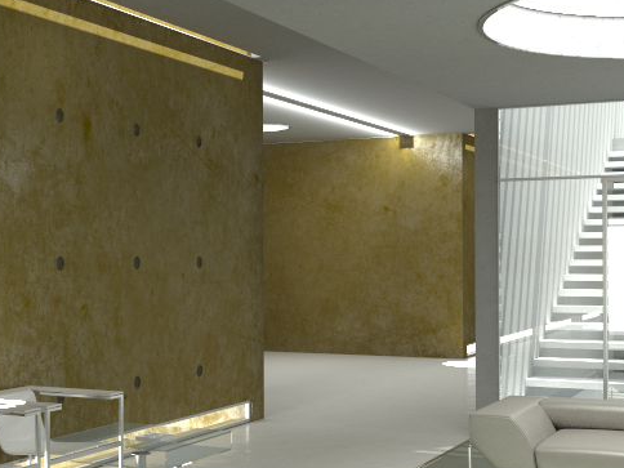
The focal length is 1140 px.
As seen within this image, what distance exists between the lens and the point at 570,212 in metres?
9.32

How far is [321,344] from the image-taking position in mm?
17792

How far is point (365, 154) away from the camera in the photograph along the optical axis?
57.6 ft

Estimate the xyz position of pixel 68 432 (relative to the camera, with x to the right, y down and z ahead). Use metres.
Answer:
(-1.65, 1.35, 7.64)

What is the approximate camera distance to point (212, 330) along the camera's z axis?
31.6ft

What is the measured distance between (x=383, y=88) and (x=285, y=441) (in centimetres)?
467

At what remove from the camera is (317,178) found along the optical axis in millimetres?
17854

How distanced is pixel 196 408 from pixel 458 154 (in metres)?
8.67

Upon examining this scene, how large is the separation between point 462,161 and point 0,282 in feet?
35.8

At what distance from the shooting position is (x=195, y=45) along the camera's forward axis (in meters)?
9.41

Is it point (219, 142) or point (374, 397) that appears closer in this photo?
point (219, 142)

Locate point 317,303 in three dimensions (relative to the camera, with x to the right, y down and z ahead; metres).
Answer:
(0.08, 1.08, 17.83)

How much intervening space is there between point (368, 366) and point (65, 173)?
28.4 ft

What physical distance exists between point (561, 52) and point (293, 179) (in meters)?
11.1

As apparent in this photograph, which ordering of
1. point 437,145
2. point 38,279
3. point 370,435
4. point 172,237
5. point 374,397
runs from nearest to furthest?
point 38,279 → point 172,237 → point 370,435 → point 374,397 → point 437,145

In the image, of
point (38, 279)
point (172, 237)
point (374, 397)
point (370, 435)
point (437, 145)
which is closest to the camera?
point (38, 279)

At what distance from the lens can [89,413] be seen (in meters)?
7.88

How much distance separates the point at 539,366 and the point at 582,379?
1.11ft

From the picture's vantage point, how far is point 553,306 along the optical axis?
9352mm

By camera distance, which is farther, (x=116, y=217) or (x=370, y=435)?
(x=370, y=435)

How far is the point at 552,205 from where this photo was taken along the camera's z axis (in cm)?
938

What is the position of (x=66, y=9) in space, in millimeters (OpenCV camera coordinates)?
(-1671, -1531, 7689)

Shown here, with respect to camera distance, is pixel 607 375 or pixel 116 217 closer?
pixel 116 217
